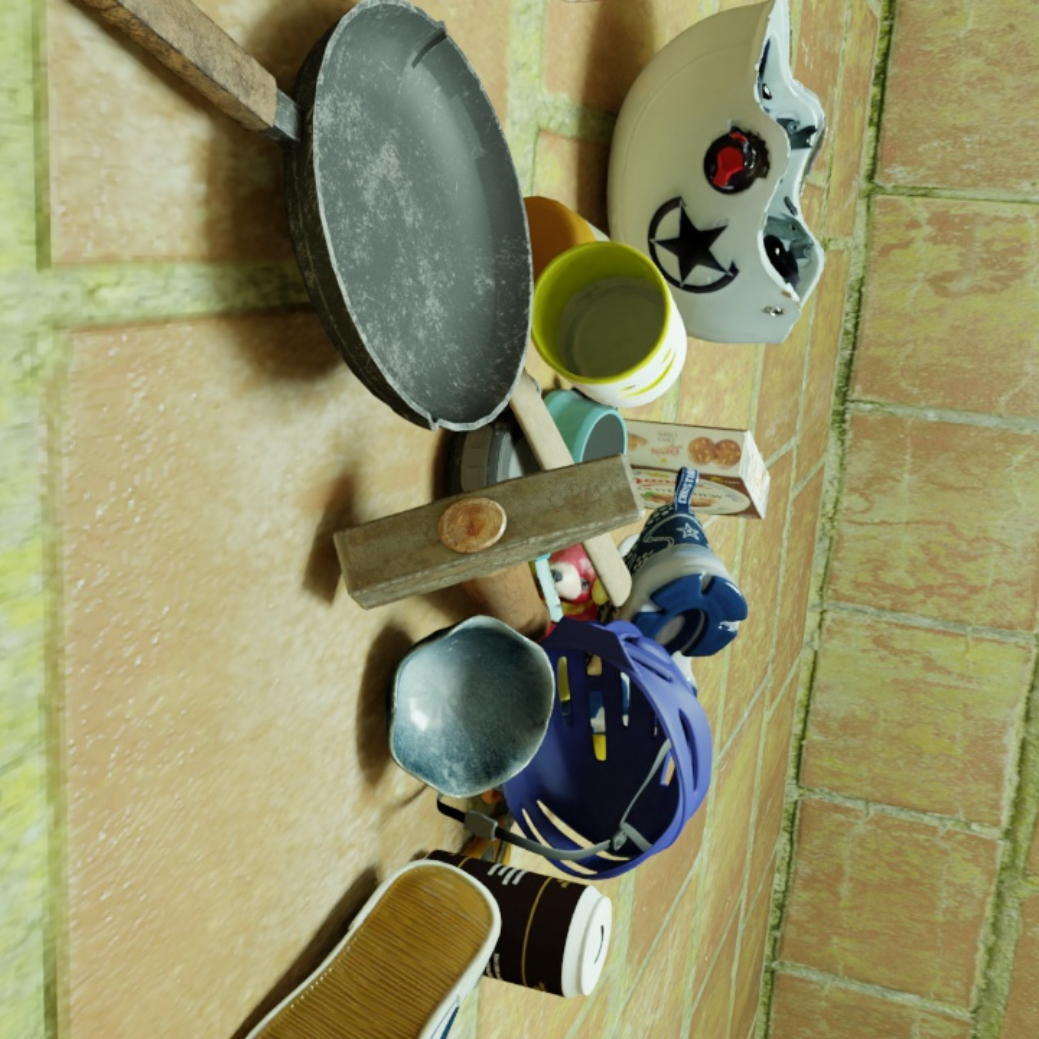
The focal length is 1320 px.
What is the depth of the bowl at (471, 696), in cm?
80.0
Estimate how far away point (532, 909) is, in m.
0.827
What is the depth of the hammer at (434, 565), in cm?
81.6
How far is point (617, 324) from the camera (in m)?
0.755
